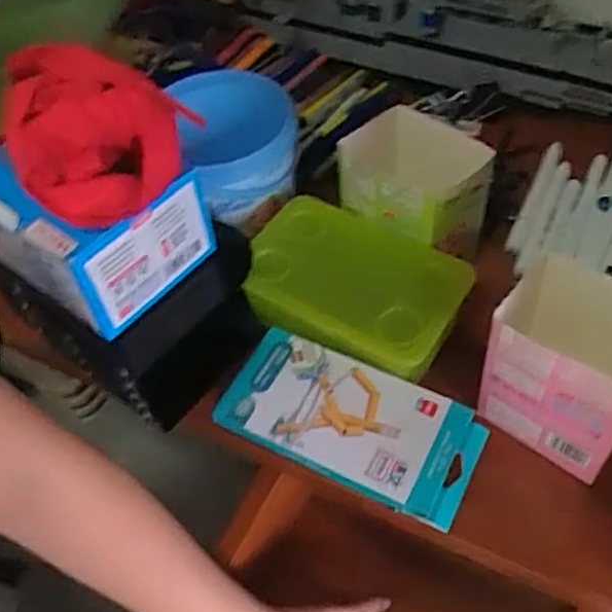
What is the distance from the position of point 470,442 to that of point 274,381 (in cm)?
14.8

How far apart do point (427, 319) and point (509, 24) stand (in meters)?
0.380

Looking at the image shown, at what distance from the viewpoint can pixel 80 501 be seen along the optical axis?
15.29 inches

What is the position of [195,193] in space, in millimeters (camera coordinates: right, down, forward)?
(-77, -80, 478)

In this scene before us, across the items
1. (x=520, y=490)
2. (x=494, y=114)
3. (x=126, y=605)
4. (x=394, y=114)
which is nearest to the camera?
(x=126, y=605)

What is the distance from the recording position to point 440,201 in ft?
1.600

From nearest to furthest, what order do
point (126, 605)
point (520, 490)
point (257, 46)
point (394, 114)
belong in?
point (126, 605) → point (520, 490) → point (394, 114) → point (257, 46)

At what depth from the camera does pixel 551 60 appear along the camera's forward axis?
0.682 metres

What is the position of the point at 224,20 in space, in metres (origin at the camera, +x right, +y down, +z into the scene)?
(-0.100, -0.359, 0.838)

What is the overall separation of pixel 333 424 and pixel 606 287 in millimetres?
204

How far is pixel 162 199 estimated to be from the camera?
1.477 feet

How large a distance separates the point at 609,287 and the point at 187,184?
28.7 centimetres

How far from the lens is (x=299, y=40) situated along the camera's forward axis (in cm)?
80.4

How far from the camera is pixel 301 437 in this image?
1.533ft

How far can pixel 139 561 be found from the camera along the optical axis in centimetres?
41.7

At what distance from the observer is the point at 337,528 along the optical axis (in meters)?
0.635

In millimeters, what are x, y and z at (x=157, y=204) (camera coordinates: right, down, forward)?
(-97, -68, 450)

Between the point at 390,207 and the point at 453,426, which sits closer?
the point at 453,426

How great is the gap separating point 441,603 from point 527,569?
0.598 ft

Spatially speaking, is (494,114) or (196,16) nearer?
(494,114)

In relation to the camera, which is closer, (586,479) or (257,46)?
(586,479)

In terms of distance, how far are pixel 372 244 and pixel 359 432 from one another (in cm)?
14.7

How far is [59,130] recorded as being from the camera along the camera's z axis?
40.2cm
